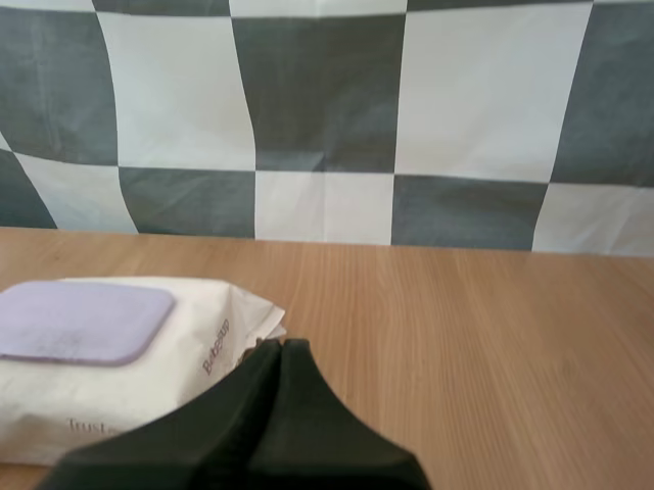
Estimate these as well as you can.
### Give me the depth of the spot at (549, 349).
30.8 centimeters

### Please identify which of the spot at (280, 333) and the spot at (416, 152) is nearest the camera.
the spot at (280, 333)

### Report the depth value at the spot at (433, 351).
30.8 centimeters

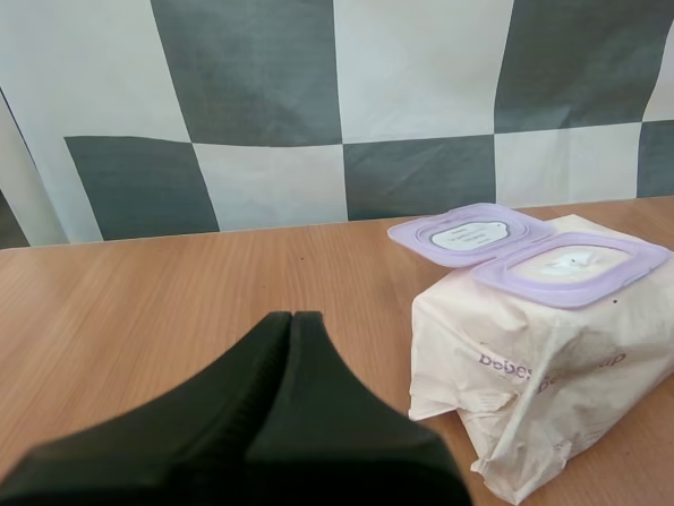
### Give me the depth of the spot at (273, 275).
38.4 centimeters

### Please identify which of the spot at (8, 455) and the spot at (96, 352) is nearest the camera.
the spot at (8, 455)

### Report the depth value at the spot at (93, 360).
31.1 centimeters

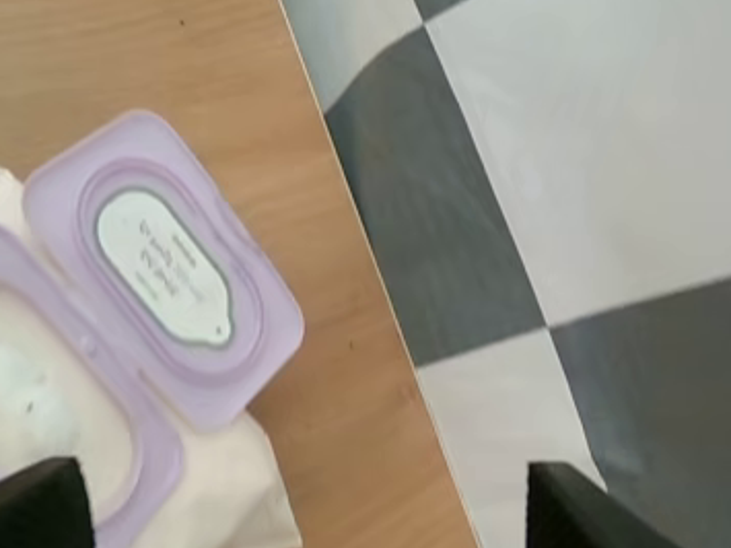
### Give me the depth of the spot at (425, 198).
37.1 centimeters

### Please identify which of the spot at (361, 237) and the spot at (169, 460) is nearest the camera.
the spot at (169, 460)

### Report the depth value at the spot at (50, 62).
34.2 centimeters

